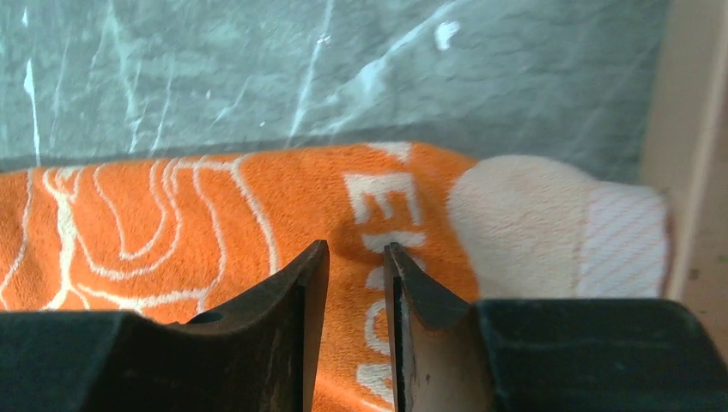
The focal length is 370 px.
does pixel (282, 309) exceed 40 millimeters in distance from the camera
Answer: yep
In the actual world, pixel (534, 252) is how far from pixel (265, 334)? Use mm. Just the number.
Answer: 77
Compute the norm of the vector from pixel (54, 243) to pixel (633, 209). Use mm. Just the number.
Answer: 290
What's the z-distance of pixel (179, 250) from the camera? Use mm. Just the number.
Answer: 186
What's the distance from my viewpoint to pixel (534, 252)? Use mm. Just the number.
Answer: 105
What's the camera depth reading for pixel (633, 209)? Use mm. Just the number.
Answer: 89
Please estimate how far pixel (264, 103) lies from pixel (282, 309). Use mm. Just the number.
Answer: 114
